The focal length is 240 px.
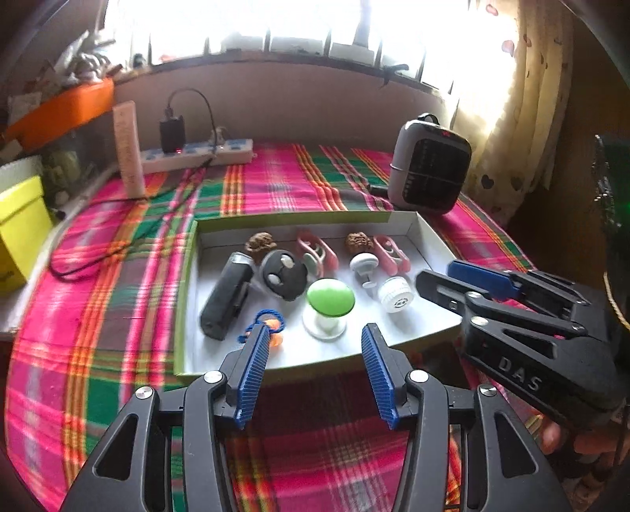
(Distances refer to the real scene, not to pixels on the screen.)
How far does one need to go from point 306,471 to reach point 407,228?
264mm

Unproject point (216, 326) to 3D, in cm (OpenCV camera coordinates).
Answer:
(-6.3, 3.8, 14.4)

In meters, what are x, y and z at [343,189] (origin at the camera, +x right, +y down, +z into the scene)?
(0.042, -0.115, 0.342)

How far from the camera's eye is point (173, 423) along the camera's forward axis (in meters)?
0.061

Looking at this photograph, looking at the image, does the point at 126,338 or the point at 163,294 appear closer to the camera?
the point at 126,338

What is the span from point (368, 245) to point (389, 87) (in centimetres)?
53.0

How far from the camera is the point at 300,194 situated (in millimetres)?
318

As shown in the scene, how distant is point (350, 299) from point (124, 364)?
179 millimetres

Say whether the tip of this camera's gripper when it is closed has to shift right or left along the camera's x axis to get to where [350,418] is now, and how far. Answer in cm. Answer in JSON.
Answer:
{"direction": "right", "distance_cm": 2.3}

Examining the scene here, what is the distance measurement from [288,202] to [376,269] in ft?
0.466

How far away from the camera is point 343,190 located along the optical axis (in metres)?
0.339

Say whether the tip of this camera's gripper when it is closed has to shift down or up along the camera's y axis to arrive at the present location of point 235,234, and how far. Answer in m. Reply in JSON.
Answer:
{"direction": "up", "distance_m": 0.067}

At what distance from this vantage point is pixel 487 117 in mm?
493

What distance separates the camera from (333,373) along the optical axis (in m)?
0.147

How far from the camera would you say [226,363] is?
84 millimetres

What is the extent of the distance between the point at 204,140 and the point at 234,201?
311mm

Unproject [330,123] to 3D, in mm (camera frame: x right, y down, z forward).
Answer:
(36, -352, 517)

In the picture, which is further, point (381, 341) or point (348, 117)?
point (348, 117)

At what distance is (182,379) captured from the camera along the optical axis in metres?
0.108

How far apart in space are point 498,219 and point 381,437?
91.3 centimetres

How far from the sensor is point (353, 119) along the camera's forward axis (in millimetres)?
524

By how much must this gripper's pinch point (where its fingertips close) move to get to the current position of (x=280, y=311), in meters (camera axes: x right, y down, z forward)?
(-0.026, 0.000, 0.055)

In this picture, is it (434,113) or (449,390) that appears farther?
(434,113)

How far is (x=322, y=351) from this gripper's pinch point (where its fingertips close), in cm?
4.5

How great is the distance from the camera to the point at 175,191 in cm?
30.0

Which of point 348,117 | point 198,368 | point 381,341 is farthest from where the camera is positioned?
point 348,117

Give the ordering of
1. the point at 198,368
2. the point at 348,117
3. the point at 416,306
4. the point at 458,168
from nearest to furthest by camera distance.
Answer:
the point at 198,368
the point at 416,306
the point at 458,168
the point at 348,117
